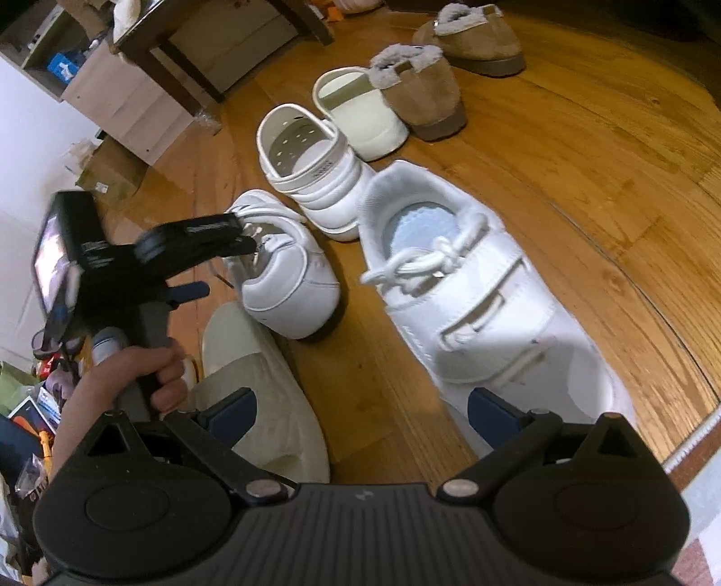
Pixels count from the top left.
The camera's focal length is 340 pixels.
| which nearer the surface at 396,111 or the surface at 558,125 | The surface at 558,125. |
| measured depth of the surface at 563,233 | 0.22 m. |
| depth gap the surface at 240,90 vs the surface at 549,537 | 0.88 m. |
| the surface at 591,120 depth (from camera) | 0.24 m. |
